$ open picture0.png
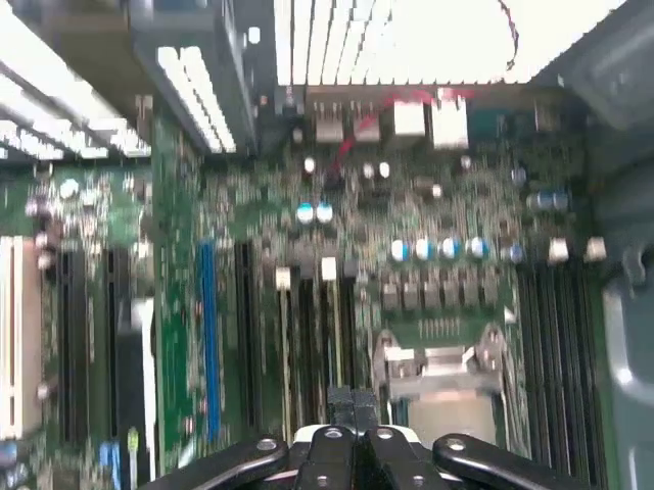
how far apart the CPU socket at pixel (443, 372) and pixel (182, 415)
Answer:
122 millimetres
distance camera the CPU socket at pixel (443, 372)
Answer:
199 millimetres
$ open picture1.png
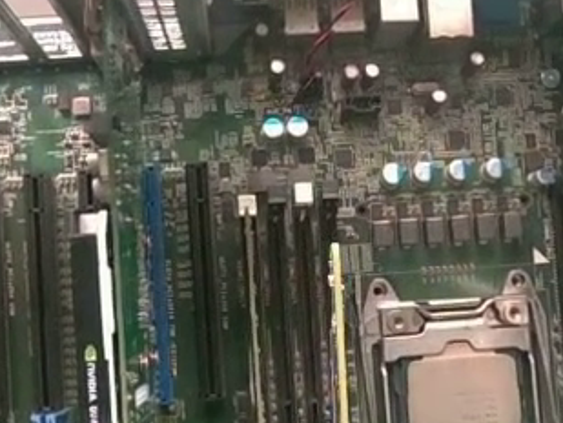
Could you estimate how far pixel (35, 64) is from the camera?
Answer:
287 millimetres
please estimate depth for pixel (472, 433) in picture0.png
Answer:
195 millimetres
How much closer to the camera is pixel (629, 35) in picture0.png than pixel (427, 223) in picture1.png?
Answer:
138 millimetres
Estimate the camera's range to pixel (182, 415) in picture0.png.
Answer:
145 millimetres
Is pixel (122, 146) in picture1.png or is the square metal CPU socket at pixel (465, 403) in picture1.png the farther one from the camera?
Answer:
The square metal CPU socket at pixel (465, 403) in picture1.png
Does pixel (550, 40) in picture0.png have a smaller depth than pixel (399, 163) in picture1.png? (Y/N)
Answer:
Y
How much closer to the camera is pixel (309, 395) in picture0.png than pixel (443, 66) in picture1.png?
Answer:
99 millimetres
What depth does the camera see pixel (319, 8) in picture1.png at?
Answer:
282 millimetres
